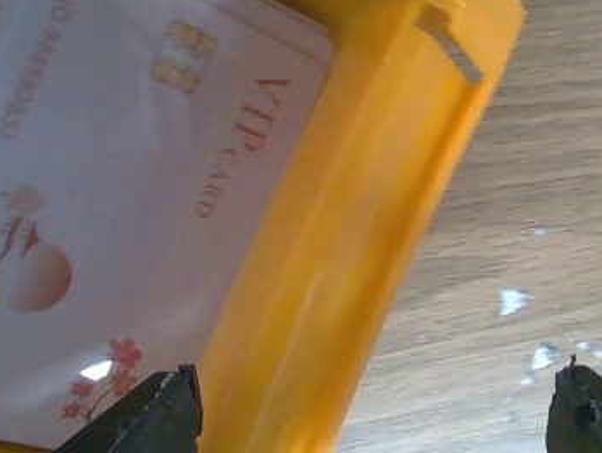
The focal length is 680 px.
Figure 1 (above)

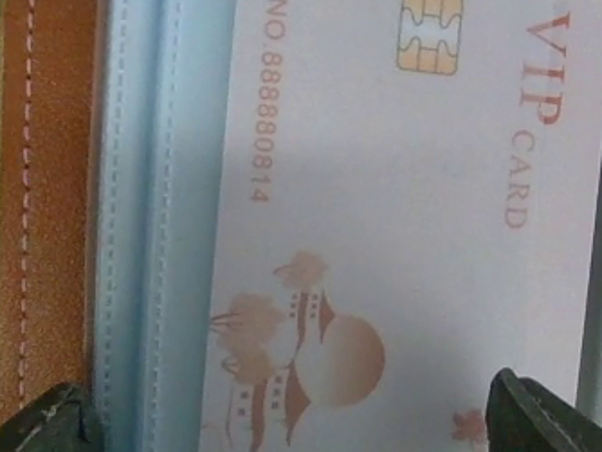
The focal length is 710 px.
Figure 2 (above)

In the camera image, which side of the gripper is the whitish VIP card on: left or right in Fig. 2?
Right
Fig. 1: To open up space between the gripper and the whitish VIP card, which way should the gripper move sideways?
Right
